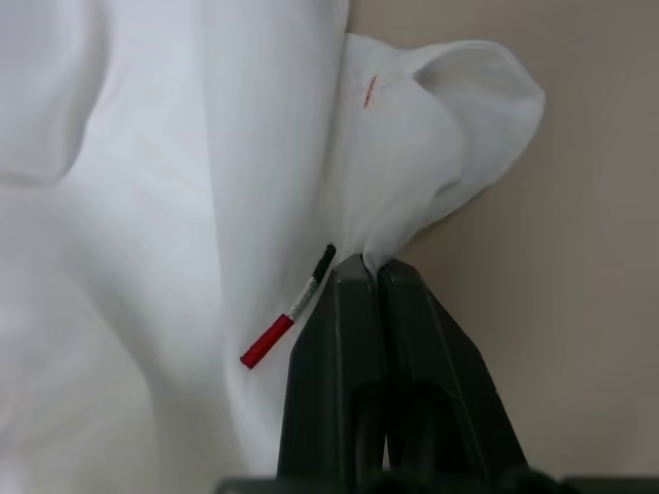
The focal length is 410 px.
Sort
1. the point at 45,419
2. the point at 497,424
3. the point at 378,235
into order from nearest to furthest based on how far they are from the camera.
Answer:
the point at 497,424 → the point at 378,235 → the point at 45,419

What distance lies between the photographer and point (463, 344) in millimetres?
66

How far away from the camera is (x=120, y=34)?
0.451 ft

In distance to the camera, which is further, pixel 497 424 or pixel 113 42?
pixel 113 42

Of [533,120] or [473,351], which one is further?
[533,120]

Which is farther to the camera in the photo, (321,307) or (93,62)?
(93,62)

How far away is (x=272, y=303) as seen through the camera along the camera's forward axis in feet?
0.35

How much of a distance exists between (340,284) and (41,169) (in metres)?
0.13

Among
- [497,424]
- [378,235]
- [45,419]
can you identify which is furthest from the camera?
[45,419]

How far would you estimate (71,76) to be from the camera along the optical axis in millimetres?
138

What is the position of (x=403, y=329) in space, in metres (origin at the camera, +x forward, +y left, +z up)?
(0.066, -0.012, -0.013)

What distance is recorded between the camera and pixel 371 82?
10.8cm

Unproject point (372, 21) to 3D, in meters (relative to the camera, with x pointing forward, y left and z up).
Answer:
(0.117, -0.012, 0.066)

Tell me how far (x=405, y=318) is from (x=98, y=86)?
136 millimetres

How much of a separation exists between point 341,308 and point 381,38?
0.09 metres

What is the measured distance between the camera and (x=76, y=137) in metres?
0.14

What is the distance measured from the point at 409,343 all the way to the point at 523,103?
7.4 cm

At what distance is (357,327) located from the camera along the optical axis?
66 millimetres

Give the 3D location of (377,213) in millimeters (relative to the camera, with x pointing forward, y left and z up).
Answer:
(92, -11, 8)

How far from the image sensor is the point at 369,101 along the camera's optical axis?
108 millimetres

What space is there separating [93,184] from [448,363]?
13.3 centimetres

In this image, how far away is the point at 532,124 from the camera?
0.339ft

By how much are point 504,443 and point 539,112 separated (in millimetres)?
85
